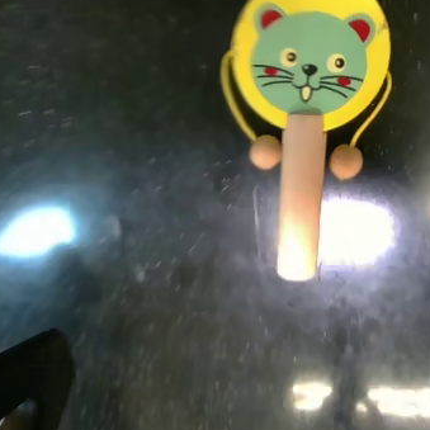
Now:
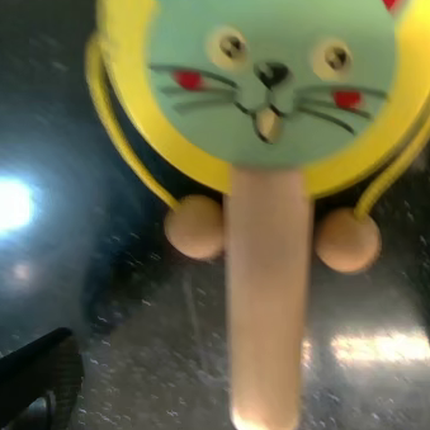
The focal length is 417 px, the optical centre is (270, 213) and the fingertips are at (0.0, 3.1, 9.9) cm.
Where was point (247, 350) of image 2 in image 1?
[289, 218]
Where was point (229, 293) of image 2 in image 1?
[281, 187]
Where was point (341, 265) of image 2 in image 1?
[342, 174]
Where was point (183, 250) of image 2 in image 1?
[257, 164]
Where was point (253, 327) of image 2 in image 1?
[293, 203]
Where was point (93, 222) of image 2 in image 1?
[207, 153]
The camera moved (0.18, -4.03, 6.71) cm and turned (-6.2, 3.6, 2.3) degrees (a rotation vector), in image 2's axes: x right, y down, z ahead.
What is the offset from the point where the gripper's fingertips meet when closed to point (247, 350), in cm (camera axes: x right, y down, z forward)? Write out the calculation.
Same point in image 1: (289, 218)
Lens distortion: small
With the camera's turn undone = (289, 218) rotated by (6.2, -3.6, -2.3) degrees = (262, 173)
Shift in y = 173 - 350 = -177 px
Pixels from centre = 173 - 213 = -40 px
Depth = (focal length * move down - pixels from centre * move ahead) / shift = (417 * (-4.03) - (-40) * 6.71) / (-177) = (-1680.51 - (-268.4)) / (-177) = -1412.11 / (-177) = 8.0 cm
Right of the camera = (x - centre x) * depth / focal length = (247 - 270) * 8.0 / 417 = -0.4 cm
Down from the camera = (y - centre y) * depth / focal length = (350 - 213) * 8.0 / 417 = 2.6 cm
From the fingertips = (right, down, depth) - fingertips = (-0.4, 2.6, 8.0) - (0.0, 3.1, 9.9) = (-0.4, -0.5, -1.9) cm
Would the fingertips close on that exact spot? maybe
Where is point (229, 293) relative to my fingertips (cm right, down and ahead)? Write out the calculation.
Same point in image 1: (281, 187)
Lens distortion: small
With the camera's turn undone = (281, 187) rotated by (6.2, -3.6, -2.3) degrees = (253, 141)
Shift in y = 141 - 293 = -152 px
Pixels from centre = 141 - 213 = -72 px
Depth = (focal length * move down - pixels from centre * move ahead) / shift = (417 * (-4.03) - (-72) * 6.71) / (-152) = (-1680.51 - (-483.12)) / (-152) = -1197.39 / (-152) = 7.9 cm
Right of the camera = (x - centre x) * depth / focal length = (229 - 270) * 7.9 / 417 = -0.8 cm
Down from the camera = (y - centre y) * depth / focal length = (293 - 213) * 7.9 / 417 = 1.5 cm
From the fingertips = (right, down, depth) - fingertips = (-0.8, 1.5, 7.9) - (0.0, 3.1, 9.9) = (-0.8, -1.6, -2.0) cm
Would the fingertips close on that exact spot? no
